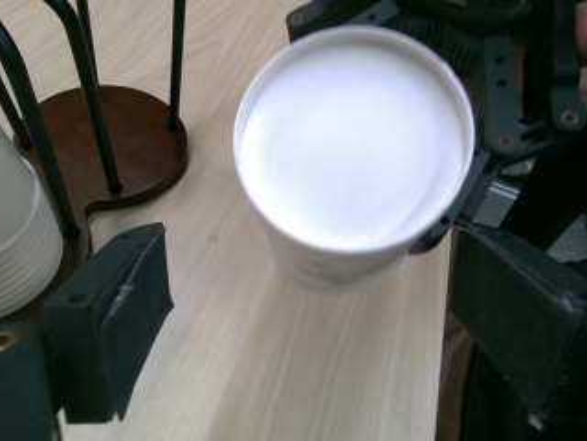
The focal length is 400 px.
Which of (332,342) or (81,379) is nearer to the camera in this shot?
(81,379)

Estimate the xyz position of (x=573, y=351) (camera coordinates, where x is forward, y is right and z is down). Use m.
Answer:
(0.065, 0.044, 0.021)

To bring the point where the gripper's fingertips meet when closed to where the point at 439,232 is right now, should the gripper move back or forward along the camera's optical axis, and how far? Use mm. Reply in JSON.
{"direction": "forward", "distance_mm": 20}

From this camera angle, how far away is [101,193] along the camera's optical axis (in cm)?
23.0

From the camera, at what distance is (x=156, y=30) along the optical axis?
359mm

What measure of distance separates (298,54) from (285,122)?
0.017m

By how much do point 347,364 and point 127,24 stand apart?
1.122 feet

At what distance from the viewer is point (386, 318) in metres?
0.240

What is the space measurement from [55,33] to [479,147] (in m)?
0.345

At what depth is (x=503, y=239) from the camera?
0.287 ft

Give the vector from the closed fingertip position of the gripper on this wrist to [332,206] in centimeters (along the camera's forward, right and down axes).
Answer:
(-2.4, 0.5, -1.1)

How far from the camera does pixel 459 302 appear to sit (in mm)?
97

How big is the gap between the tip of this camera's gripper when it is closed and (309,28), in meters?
0.110

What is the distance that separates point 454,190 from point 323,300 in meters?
0.161

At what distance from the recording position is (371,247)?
0.086 metres

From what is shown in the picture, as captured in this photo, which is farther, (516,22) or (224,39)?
(224,39)

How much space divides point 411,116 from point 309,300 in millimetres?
161

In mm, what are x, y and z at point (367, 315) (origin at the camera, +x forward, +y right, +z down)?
(239, 44, 56)

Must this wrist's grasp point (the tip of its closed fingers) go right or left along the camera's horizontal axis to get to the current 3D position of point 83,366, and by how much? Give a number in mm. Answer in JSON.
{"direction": "left", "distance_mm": 38}

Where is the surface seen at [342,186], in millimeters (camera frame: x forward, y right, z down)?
(91, 11, -8)

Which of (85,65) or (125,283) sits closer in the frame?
(125,283)

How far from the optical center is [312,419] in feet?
0.646

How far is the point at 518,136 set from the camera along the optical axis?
143 mm

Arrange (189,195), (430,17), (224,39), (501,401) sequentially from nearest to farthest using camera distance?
1. (430,17)
2. (189,195)
3. (501,401)
4. (224,39)

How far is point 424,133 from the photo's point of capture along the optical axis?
9.0 centimetres

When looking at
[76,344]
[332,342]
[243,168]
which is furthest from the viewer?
[332,342]

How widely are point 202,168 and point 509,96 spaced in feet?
0.622
